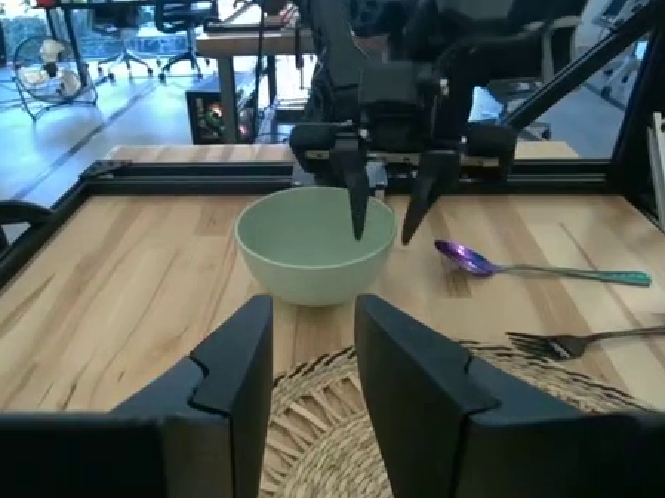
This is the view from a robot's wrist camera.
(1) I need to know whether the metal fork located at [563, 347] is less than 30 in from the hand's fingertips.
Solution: yep
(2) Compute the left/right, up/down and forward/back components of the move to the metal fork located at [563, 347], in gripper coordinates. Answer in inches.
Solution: Measured from the fingertips in gripper coordinates, the metal fork located at [563, 347] lies 9.1 in to the right, 6.6 in down and 9.6 in forward.
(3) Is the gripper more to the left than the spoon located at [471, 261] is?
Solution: yep
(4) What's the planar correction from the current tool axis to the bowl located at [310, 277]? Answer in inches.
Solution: Aligning the claw with the bowl located at [310, 277] in the gripper's own frame takes 0.8 in to the right and 4.6 in down.
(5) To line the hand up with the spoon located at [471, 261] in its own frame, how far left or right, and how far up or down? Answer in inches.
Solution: Aligning the claw with the spoon located at [471, 261] in the tool frame takes 7.6 in to the right and 5.4 in down.
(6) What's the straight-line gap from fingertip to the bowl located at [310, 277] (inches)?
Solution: The fingertips are 11.8 in from the bowl located at [310, 277].
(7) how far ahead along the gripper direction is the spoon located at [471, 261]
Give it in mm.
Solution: I'd say 360 mm.
